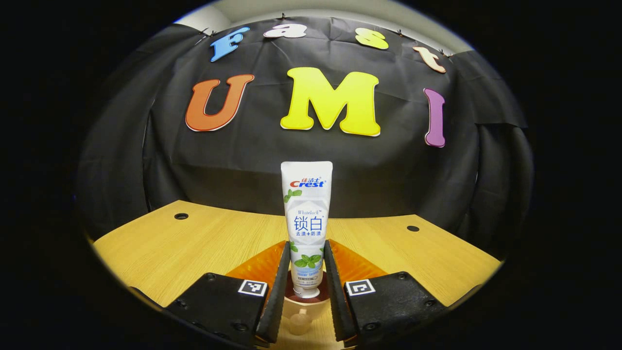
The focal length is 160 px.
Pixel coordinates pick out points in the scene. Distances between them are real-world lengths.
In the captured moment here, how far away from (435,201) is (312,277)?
64.7 cm

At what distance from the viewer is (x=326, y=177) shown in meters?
0.110

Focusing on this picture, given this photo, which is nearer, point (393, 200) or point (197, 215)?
point (197, 215)

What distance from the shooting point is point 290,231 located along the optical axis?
0.116 meters

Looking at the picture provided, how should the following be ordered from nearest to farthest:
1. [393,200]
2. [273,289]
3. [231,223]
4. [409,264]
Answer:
1. [273,289]
2. [409,264]
3. [231,223]
4. [393,200]

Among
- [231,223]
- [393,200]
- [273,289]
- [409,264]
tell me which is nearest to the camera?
[273,289]

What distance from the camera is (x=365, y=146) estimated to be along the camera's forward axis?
1.498 feet

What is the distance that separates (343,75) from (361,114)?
0.188m

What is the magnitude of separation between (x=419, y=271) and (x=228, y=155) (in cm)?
62.8

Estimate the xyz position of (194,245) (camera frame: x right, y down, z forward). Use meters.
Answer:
(-0.257, 0.168, 0.246)

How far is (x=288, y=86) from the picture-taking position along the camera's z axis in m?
0.429

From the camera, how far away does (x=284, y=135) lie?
445 mm

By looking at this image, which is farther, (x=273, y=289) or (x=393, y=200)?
(x=393, y=200)

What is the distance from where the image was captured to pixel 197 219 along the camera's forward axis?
364 millimetres

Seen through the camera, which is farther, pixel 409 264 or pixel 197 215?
pixel 197 215

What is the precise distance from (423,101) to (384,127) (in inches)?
10.86

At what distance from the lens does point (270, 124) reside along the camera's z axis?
1.445 feet

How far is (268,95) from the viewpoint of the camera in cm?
43.3

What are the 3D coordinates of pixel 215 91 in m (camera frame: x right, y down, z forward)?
(-0.354, -0.381, 0.421)

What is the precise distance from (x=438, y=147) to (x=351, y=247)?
561 millimetres

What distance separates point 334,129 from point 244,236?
0.423 m

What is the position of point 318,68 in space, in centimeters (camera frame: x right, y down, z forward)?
(3.2, -44.4, 41.8)

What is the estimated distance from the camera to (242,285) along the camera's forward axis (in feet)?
0.192
